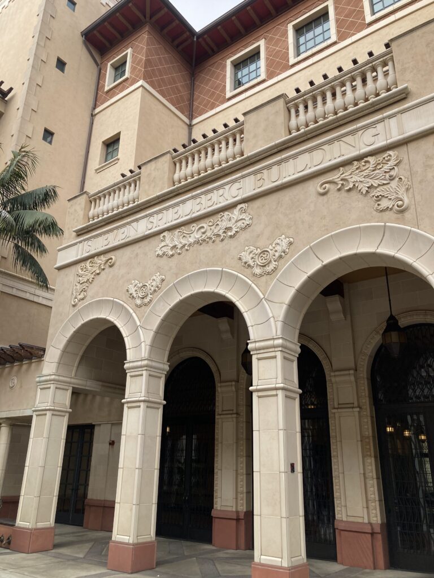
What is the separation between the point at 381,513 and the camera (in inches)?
326

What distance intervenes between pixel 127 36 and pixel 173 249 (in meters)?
12.8

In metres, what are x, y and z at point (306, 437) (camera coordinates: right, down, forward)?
(1.89, 3.15, 9.77)

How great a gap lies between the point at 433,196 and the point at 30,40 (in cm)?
1838

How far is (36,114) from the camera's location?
680 inches

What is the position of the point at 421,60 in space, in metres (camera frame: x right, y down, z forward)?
(3.12, -3.50, 7.03)

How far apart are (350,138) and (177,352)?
23.4 feet

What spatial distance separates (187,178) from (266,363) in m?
4.53

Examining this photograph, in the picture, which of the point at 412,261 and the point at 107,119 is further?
the point at 107,119

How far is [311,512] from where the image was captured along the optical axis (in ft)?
30.4

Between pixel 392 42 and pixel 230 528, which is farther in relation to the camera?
pixel 230 528

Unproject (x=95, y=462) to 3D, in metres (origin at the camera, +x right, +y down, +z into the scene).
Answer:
(-3.35, 4.81, 12.71)

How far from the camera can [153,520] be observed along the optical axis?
8.02 m

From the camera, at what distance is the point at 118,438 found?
41.1ft

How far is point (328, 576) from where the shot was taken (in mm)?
7500

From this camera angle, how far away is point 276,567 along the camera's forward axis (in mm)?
5938

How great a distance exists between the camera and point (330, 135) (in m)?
7.59

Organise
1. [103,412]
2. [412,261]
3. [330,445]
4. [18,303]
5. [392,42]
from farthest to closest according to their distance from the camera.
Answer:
[18,303], [103,412], [330,445], [392,42], [412,261]

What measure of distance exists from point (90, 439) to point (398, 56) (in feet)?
39.9

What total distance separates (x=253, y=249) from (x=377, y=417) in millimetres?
4271

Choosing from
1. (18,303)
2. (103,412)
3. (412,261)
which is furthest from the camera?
(18,303)

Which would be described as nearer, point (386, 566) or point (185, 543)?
point (386, 566)

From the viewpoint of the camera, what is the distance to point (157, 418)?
28.1 feet
